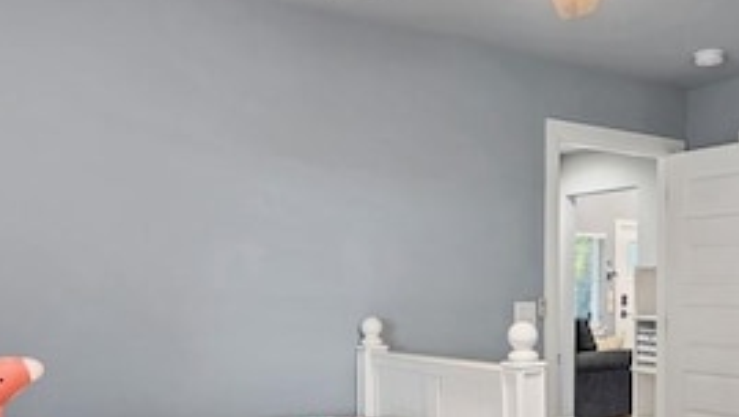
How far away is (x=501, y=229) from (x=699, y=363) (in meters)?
1.29

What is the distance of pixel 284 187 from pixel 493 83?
1138 millimetres

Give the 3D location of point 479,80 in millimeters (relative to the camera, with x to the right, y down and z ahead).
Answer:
(520, -576, 3613)

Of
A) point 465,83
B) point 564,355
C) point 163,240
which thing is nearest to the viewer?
point 163,240

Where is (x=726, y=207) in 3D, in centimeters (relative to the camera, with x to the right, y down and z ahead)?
(179, -1, 369)

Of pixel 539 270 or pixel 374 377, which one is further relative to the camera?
pixel 539 270

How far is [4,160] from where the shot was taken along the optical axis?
278 cm

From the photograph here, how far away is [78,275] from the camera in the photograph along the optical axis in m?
2.82

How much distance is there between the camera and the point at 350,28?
3343 mm

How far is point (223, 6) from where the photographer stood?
123 inches

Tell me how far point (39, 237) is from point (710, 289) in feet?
9.75

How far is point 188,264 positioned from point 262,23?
38.2 inches

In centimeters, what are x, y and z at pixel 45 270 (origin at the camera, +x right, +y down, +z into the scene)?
(-105, 22, 278)

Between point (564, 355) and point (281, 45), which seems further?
point (564, 355)

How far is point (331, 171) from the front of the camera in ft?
10.7

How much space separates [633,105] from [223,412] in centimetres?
258

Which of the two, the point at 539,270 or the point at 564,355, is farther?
the point at 564,355

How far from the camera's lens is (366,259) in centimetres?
329

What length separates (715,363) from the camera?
3.67m

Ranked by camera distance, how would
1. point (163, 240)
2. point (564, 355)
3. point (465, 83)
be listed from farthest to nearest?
1. point (564, 355)
2. point (465, 83)
3. point (163, 240)

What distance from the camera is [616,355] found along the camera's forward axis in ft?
21.8

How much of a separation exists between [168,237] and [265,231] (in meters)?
0.35

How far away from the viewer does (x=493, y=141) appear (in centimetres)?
363
